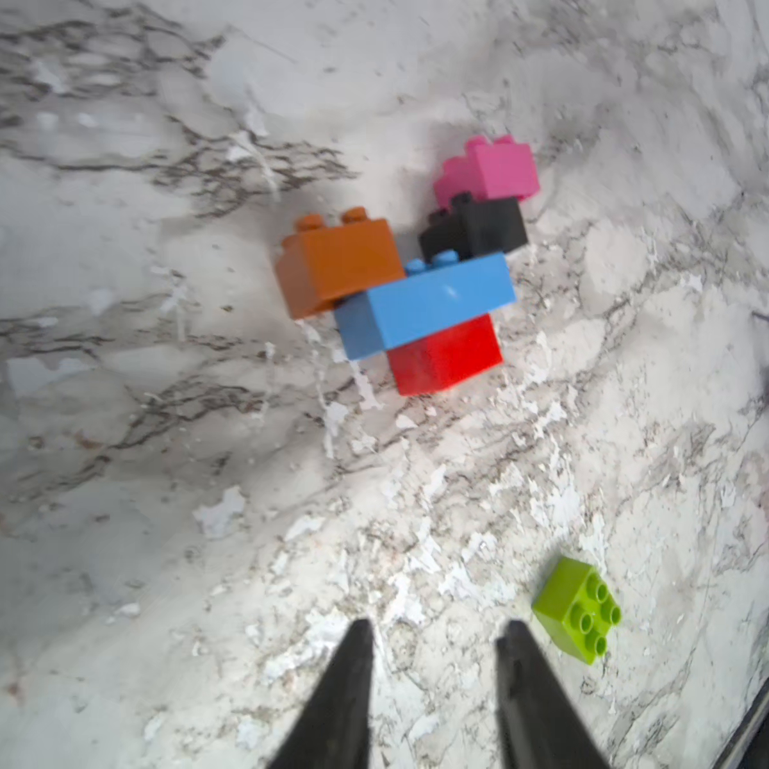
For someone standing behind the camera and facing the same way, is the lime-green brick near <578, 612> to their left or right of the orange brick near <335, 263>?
right
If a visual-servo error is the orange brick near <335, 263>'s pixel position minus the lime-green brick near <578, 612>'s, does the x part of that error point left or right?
left
